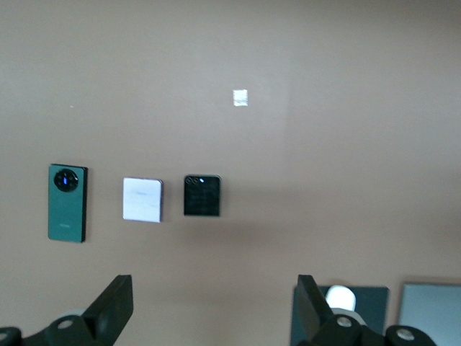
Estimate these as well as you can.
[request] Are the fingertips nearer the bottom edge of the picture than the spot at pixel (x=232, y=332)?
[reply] no
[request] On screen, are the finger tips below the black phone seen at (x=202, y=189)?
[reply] yes
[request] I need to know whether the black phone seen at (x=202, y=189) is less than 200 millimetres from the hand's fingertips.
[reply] no
